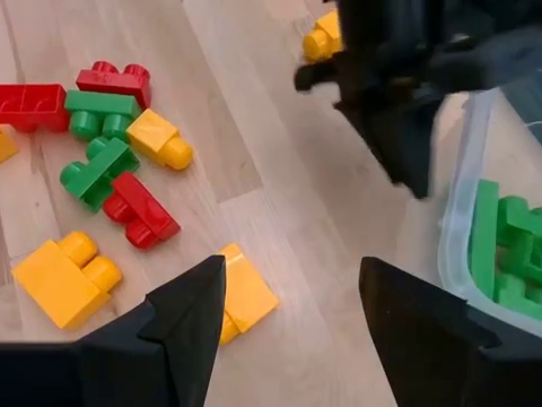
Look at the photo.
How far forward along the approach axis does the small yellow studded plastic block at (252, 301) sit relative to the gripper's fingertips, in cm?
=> 15.3 centimeters
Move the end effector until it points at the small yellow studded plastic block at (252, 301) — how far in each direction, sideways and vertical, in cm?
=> Left: 1.9 centimeters, then down: 12.0 centimeters
